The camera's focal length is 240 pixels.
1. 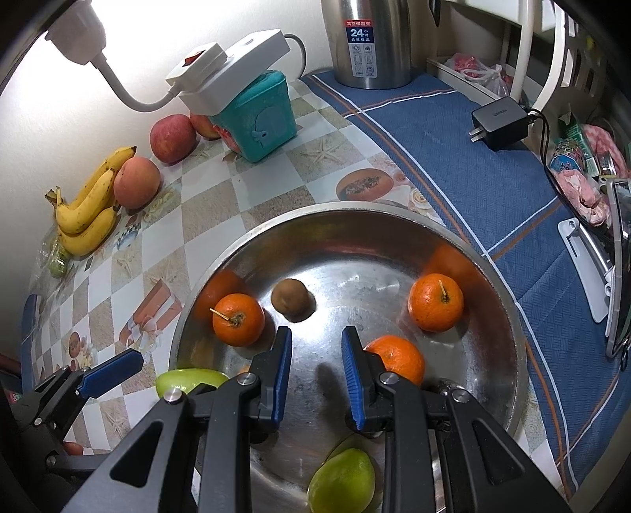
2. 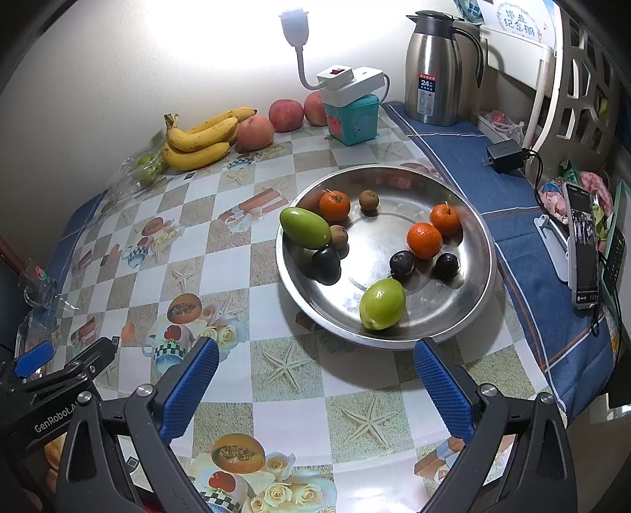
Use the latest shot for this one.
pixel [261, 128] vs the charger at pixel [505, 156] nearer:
charger at pixel [505, 156]
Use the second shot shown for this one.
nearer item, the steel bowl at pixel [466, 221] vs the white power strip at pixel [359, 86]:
steel bowl
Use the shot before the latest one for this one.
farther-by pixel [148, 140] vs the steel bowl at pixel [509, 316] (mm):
187
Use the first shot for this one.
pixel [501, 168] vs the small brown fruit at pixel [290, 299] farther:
pixel [501, 168]
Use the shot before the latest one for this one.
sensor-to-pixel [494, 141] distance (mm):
186
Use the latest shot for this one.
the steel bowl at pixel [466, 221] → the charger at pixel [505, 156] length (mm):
202
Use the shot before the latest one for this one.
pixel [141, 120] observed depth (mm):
262
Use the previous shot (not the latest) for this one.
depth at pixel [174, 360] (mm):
141
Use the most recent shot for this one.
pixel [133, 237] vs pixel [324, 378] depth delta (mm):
152
